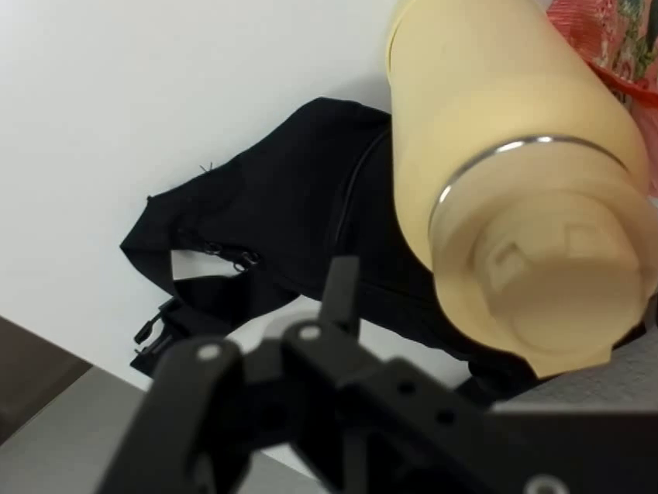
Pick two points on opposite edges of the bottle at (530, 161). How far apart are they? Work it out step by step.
True span ≈ 8.3 cm
Opposite edges: (394, 192), (641, 137)
Span in pixels = √((641 - 394)² + (192 - 137)²) = 253 px
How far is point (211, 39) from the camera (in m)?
0.35
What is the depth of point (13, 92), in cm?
36.5
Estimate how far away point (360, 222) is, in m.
0.34
